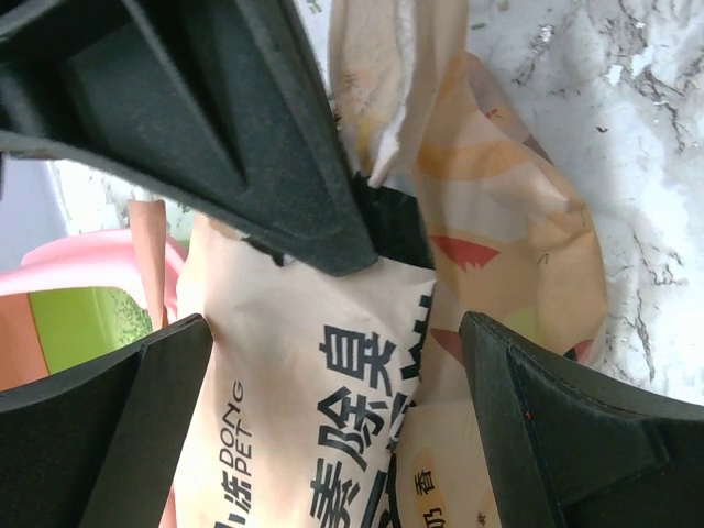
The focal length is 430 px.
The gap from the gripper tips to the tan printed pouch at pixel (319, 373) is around 31 mm.
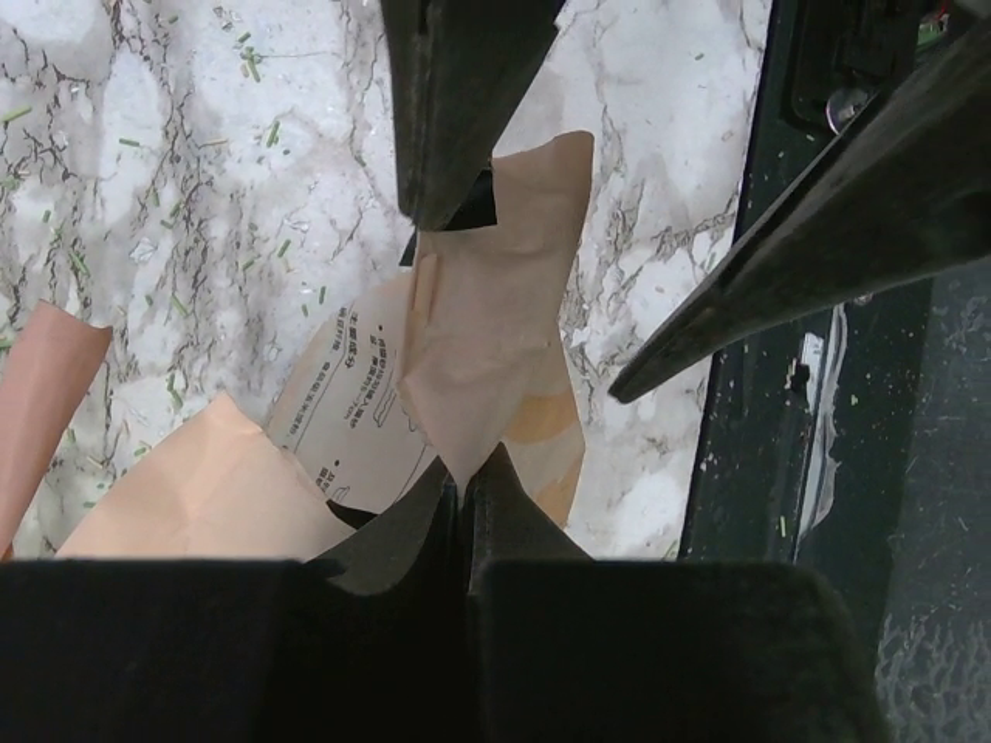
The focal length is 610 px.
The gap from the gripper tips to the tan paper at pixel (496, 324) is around 40 mm.
